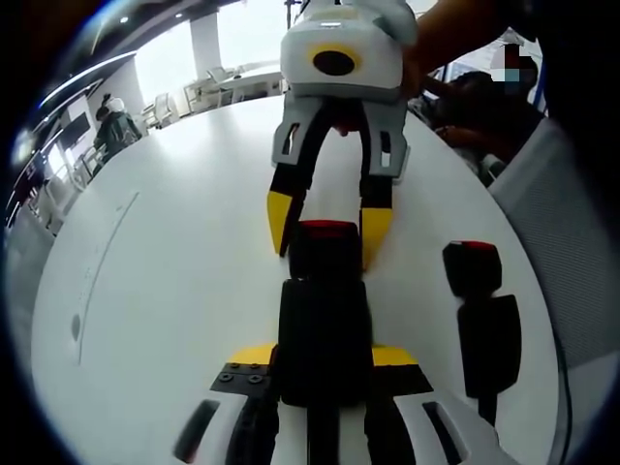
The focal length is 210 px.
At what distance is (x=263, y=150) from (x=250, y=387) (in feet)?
0.930

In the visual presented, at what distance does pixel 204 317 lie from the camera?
13.0 cm

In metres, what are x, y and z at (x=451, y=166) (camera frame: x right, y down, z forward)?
(0.206, -0.126, 0.252)

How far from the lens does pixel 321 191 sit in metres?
0.205

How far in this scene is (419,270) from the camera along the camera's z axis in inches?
5.96

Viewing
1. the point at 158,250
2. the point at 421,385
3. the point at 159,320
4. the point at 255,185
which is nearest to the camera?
the point at 421,385

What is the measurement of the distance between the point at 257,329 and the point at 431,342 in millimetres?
122

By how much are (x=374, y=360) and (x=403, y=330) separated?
0.052 m

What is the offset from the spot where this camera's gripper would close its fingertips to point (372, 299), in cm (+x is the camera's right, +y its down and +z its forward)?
(3.4, -2.1, 2.3)

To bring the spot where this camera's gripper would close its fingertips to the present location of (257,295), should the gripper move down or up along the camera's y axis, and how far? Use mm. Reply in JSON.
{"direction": "up", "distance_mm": 23}

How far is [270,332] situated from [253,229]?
9.4 cm

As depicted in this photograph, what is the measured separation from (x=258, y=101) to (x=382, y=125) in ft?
1.757

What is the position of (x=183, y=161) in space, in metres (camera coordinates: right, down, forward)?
(-0.231, -0.147, 0.272)

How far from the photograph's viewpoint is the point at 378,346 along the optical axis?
0.119 meters

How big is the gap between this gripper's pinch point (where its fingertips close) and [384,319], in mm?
45

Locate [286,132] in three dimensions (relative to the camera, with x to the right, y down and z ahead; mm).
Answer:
(-25, -87, 137)

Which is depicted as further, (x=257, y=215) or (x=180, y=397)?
(x=257, y=215)

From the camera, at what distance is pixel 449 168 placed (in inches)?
9.73

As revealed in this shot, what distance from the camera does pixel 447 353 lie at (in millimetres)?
112

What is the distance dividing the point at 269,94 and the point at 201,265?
2.778 m

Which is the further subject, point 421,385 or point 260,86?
point 260,86

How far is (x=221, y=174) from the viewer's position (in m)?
0.233

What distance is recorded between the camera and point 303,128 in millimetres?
133

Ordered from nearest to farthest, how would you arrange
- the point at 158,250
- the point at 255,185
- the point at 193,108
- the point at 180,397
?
the point at 180,397 < the point at 158,250 < the point at 255,185 < the point at 193,108

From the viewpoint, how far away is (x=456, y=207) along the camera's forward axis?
0.642 ft

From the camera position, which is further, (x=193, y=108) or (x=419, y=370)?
(x=193, y=108)

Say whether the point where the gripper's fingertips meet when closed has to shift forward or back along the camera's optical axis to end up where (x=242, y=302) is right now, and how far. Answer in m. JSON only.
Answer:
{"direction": "forward", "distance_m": 0.023}
